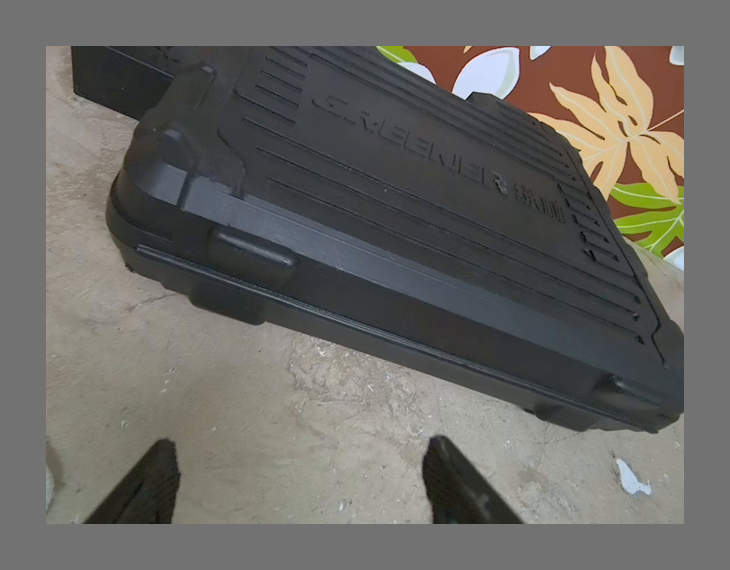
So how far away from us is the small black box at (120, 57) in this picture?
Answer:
Approximately 8.4 inches
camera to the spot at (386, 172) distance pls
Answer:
Approximately 8.8 inches
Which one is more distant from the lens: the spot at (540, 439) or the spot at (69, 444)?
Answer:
The spot at (540, 439)
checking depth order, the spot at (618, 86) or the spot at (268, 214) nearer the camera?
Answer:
The spot at (268, 214)
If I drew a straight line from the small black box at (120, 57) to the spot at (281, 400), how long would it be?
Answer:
Approximately 8.8 inches
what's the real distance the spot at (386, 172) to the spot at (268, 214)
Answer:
Approximately 3.5 inches
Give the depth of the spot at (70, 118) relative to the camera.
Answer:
Approximately 8.6 inches
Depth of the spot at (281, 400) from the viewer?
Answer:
Approximately 8.2 inches
